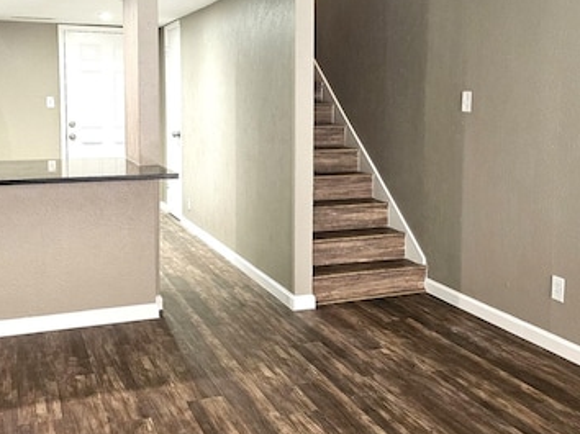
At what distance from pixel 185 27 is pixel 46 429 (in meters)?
4.62

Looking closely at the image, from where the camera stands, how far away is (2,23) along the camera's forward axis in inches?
277

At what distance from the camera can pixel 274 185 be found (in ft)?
15.4

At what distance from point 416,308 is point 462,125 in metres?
1.17

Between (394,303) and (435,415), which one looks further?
(394,303)

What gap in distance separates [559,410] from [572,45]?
1697 millimetres

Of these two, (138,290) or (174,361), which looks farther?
(138,290)

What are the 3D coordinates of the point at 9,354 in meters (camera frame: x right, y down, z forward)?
(-1.43, 0.69, 3.72)

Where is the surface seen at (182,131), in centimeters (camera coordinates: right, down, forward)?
(-108, -86, 712)

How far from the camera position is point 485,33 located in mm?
4003

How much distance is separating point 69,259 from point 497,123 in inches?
100.0

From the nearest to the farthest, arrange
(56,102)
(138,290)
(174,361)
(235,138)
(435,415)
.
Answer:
(435,415) → (174,361) → (138,290) → (235,138) → (56,102)

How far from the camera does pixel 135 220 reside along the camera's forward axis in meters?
4.21

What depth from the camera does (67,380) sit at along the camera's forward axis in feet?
11.1

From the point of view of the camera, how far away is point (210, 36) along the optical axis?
234 inches

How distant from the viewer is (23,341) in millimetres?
3914

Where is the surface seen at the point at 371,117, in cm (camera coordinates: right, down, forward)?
(62, -77, 542)

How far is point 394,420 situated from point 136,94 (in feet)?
7.86

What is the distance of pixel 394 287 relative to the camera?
474 centimetres

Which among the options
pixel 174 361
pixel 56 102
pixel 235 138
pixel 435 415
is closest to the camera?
pixel 435 415

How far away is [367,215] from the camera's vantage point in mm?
5118

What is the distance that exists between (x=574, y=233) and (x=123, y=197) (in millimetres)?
2465
